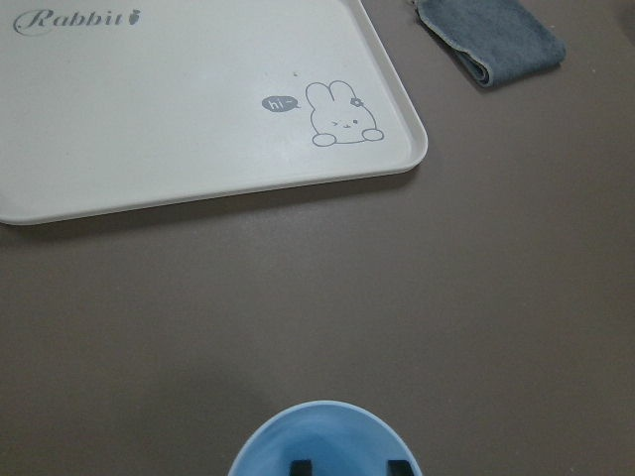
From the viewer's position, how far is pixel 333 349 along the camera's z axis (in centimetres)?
27.4

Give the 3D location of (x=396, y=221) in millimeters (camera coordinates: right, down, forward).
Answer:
(56, -14, 329)

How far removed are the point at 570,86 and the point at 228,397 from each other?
0.433m

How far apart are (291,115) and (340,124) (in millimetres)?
39

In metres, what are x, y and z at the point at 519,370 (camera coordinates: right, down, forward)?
(0.130, 0.084, 0.298)

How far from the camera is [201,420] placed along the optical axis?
24.0 centimetres

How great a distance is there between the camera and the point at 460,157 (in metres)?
0.374

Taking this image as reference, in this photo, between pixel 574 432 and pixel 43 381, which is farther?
pixel 574 432

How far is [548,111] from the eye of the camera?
0.429 metres

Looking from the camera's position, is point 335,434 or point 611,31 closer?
point 335,434

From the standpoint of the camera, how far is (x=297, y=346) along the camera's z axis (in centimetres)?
27.0

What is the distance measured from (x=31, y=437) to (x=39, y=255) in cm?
9.7

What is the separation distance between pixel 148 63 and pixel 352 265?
211 mm

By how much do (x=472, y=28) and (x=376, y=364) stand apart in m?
0.347

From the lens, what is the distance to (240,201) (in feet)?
1.004

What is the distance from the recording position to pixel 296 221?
0.309m

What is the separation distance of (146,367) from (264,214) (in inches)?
4.65

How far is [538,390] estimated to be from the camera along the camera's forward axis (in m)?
0.294

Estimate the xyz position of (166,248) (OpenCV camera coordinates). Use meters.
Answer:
(-0.092, 0.005, 0.279)

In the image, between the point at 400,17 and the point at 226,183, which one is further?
the point at 400,17

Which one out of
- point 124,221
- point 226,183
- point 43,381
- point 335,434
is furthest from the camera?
point 226,183

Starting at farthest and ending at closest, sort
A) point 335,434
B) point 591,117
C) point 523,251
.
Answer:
point 591,117 → point 523,251 → point 335,434

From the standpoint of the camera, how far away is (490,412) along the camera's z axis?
0.280m
